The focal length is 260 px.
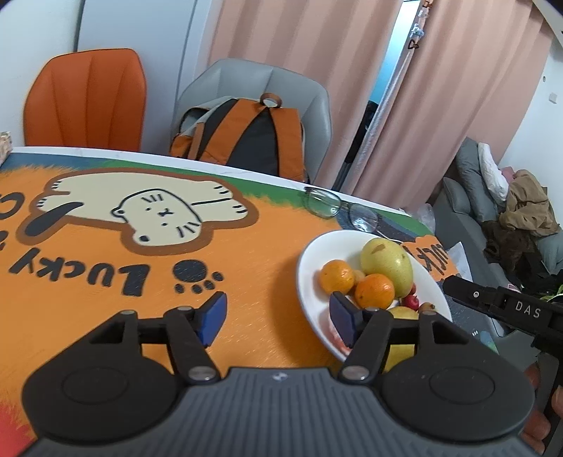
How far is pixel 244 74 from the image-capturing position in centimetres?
69.6

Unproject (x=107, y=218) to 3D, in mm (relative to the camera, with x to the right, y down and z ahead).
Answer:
(-215, -20, 278)

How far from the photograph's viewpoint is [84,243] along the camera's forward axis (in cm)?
23.9

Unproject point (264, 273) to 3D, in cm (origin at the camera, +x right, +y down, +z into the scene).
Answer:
(-1.7, 4.4, 29.1)

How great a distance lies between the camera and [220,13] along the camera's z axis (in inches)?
37.35

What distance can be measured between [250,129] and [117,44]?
0.683m

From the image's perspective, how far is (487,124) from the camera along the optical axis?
148.3 cm

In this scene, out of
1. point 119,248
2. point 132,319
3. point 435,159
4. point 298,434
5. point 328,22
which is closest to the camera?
point 298,434

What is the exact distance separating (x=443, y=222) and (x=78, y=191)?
208.2 centimetres

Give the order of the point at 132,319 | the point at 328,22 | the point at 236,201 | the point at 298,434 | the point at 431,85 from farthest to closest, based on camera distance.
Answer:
the point at 431,85, the point at 328,22, the point at 236,201, the point at 132,319, the point at 298,434

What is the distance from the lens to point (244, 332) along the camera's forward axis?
230 mm

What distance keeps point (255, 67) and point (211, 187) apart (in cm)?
55.8

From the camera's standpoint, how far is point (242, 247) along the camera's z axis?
1.024 ft

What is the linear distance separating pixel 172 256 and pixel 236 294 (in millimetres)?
82

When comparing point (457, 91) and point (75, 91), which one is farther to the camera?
point (457, 91)

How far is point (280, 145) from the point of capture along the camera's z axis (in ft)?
2.112

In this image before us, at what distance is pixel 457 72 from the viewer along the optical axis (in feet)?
3.812

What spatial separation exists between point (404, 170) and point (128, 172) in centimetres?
176.0

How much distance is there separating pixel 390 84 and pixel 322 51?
461 millimetres

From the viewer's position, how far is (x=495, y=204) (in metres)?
1.491

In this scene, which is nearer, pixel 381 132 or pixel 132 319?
pixel 132 319

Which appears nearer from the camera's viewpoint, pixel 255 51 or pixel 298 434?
pixel 298 434

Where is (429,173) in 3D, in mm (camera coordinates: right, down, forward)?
(1150, -468, 1718)
